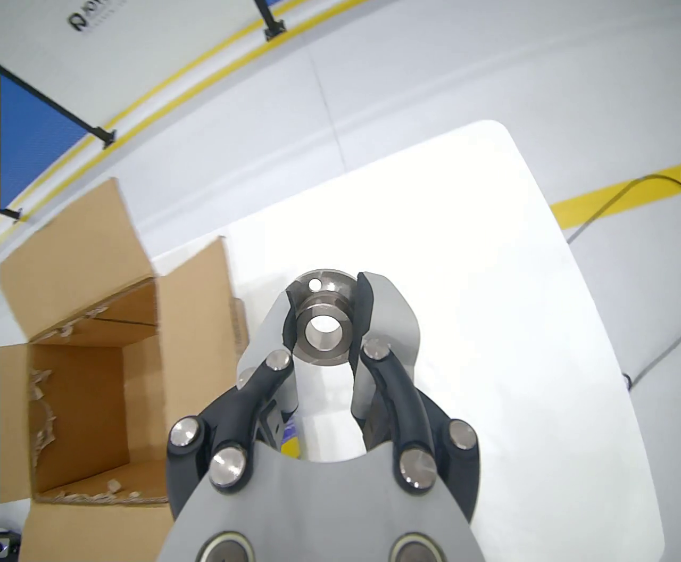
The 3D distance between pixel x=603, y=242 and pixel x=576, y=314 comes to 689 millimeters.
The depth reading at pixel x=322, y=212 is 422 millimeters.
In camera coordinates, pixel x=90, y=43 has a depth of 1230 millimeters.
